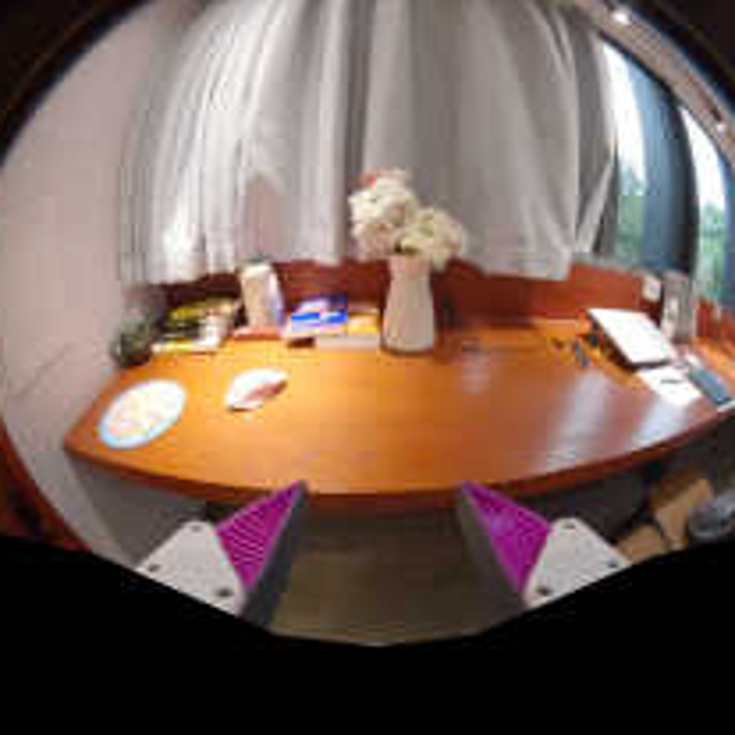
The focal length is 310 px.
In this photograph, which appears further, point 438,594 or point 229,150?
point 438,594

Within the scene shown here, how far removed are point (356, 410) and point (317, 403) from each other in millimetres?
72

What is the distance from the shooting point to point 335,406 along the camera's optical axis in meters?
0.530

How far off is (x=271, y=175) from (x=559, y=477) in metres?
0.819

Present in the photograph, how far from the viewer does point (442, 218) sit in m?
0.541

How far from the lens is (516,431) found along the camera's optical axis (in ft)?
1.501

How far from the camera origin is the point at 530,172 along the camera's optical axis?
57.5 centimetres

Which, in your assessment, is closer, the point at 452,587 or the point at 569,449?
the point at 569,449

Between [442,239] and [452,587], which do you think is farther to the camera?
[452,587]

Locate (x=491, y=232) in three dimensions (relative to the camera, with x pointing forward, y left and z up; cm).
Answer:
(63.6, -28.8, 31.6)

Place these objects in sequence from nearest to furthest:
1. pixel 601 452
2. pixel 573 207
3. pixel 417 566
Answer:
1. pixel 601 452
2. pixel 573 207
3. pixel 417 566

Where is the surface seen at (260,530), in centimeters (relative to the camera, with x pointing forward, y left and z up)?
(10.3, 4.2, -6.3)

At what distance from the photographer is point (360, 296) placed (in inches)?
34.23

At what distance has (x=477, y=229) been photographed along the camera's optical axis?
0.667 m

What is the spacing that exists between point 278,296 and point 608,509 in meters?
1.642

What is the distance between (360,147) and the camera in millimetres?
593

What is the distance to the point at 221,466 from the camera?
1.315 ft

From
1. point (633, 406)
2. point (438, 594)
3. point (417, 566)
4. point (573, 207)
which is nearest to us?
point (633, 406)

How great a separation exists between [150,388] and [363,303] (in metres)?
0.595

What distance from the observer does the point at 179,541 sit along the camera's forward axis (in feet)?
0.266

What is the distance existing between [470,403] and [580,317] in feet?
2.291

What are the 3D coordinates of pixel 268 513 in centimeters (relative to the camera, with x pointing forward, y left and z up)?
(11.7, 4.3, -6.2)

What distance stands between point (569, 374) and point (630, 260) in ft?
2.267
